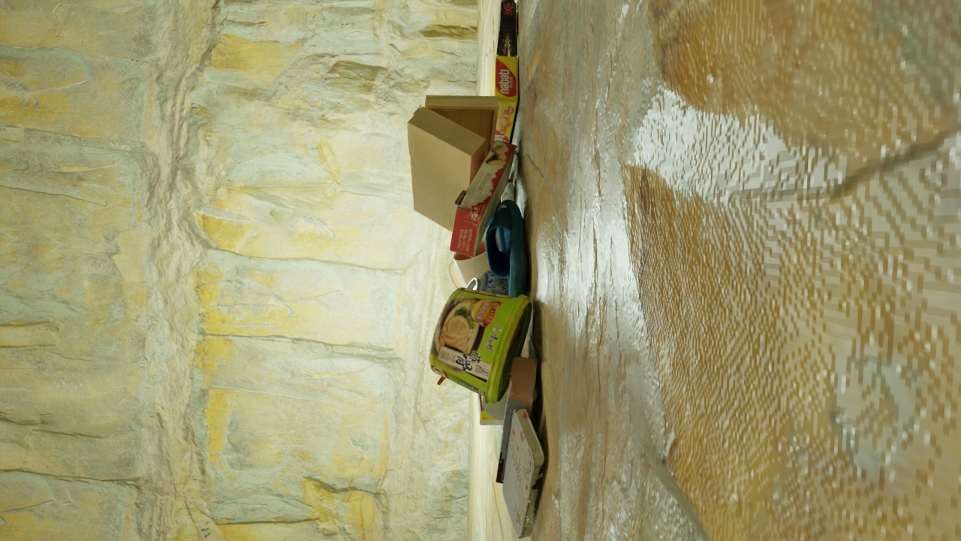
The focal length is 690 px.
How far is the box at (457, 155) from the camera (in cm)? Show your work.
Edges: (494, 96), (434, 222)
Physical size ≈ 24.4 cm
Apparent size = √((494 - 434)² + (222 - 96)²) = 140 px
Depth = focal length × physical size / apparent size = 690 × 24.4 / 140 = 120.3 cm
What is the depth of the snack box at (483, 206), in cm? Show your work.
Edges: (503, 141), (456, 254)
Physical size ≈ 18.8 cm
Apparent size = √((503 - 456)² + (254 - 141)²) = 122 px
Depth = focal length × physical size / apparent size = 690 × 18.8 / 122 = 106.3 cm
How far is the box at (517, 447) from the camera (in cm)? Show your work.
Edges: (535, 359), (515, 531)
Physical size ≈ 21.9 cm
Apparent size = √((535 - 515)² + (531 - 359)²) = 173 px
Depth = focal length × physical size / apparent size = 690 × 21.9 / 173 = 87.3 cm
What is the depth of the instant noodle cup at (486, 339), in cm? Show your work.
Edges: (523, 294), (484, 402)
Physical size ≈ 14.8 cm
Apparent size = √((523 - 484)² + (402 - 294)²) = 115 px
Depth = focal length × physical size / apparent size = 690 × 14.8 / 115 = 88.8 cm
